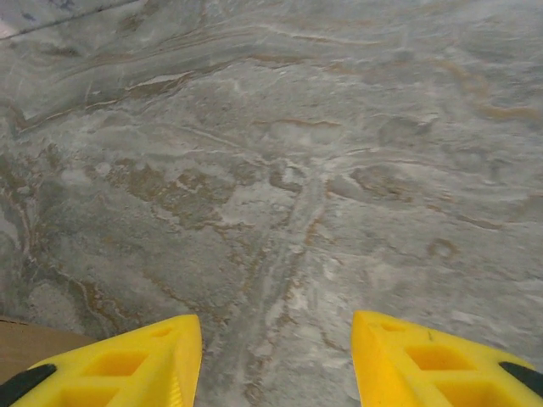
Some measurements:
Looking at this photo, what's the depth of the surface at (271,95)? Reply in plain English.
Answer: The z-distance from the camera to the surface at (271,95) is 25.2 cm.
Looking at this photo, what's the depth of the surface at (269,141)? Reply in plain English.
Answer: The z-distance from the camera to the surface at (269,141) is 24.1 cm.
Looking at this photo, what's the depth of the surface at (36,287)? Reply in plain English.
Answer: The z-distance from the camera to the surface at (36,287) is 26.9 cm.
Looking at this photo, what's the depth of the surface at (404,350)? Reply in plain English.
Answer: The z-distance from the camera to the surface at (404,350) is 6.9 cm.
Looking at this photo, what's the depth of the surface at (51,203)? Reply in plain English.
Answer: The z-distance from the camera to the surface at (51,203) is 29.3 cm.
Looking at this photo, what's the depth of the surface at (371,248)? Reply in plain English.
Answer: The z-distance from the camera to the surface at (371,248) is 19.6 cm.
